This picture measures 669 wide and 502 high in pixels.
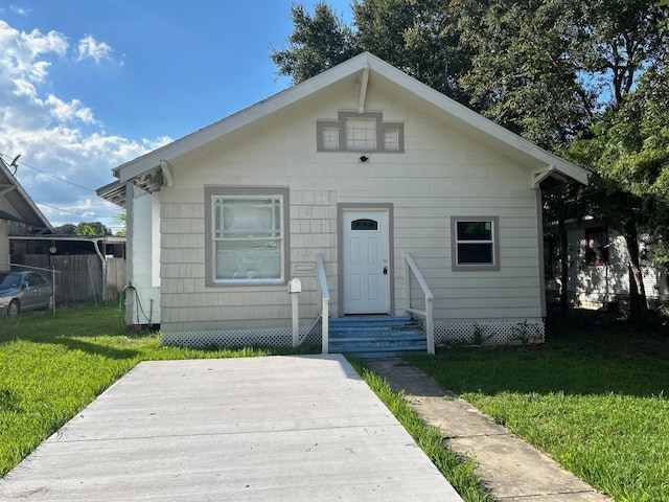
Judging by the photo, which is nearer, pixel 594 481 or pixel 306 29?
pixel 594 481

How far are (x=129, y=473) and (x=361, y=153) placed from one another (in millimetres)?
6810

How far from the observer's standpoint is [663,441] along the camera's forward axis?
402 centimetres

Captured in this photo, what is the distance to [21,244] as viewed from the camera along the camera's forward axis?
18.9 m

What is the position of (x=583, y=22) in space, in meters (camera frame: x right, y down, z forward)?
(5.40, -4.94, 10.52)

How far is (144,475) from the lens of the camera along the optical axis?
349cm

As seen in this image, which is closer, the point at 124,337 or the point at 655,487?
the point at 655,487

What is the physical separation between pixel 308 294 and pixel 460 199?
3.40 m

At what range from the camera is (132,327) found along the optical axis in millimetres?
10812

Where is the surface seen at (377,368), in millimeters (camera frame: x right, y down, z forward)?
(630, 1708, 7062)

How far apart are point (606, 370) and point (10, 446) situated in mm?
7166

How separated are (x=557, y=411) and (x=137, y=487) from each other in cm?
391

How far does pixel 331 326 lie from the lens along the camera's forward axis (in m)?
8.46

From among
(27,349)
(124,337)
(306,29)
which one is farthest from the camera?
(306,29)

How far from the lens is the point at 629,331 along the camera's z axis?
35.9 ft

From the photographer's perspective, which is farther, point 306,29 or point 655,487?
point 306,29

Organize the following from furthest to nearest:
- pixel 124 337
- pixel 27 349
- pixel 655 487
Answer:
pixel 124 337, pixel 27 349, pixel 655 487

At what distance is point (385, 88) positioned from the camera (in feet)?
29.7

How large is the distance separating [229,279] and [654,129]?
24.2 feet

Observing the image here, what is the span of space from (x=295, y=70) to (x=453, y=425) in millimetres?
16963

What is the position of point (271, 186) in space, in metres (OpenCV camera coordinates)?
(-1.14, -1.16, 8.78)

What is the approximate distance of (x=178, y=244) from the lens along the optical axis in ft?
28.0

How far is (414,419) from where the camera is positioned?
15.0 feet
